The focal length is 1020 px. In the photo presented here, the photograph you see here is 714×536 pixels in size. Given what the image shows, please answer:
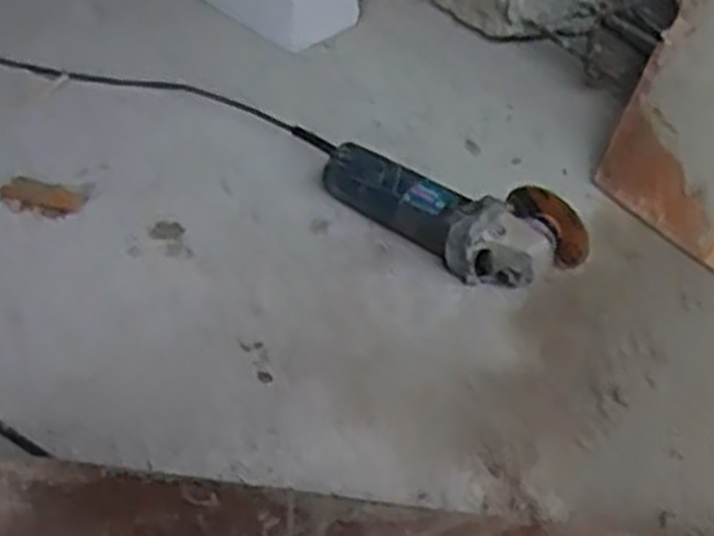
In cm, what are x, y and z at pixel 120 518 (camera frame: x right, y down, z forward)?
(-15.3, 16.2, 66.4)

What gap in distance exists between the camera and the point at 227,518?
0.670 m

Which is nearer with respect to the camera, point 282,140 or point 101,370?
point 101,370

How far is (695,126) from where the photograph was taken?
3.303 feet

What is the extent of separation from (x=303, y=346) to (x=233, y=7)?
563 millimetres

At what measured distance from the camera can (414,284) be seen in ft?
3.219

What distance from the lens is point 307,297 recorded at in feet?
3.131

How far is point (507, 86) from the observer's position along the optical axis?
4.076ft

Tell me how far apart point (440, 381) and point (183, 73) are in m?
0.560

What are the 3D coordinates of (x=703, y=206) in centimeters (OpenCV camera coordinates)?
(34.4, -6.1, 101.0)

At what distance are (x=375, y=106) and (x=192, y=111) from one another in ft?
0.702

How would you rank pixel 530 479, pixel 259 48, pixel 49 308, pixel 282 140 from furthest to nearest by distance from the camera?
1. pixel 259 48
2. pixel 282 140
3. pixel 49 308
4. pixel 530 479

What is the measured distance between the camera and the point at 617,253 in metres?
1.019

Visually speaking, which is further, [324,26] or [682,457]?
[324,26]

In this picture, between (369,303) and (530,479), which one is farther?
(369,303)

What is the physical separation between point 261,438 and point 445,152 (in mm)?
459

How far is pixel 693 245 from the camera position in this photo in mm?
1019

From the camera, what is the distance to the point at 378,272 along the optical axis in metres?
0.991

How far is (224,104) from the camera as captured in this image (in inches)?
46.43

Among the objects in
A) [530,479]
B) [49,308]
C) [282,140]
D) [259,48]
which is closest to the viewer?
[530,479]

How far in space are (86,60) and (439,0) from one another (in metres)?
0.470

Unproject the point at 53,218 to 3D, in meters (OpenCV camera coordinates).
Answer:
(-0.300, -0.049, 1.016)

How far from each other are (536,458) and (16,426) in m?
0.426
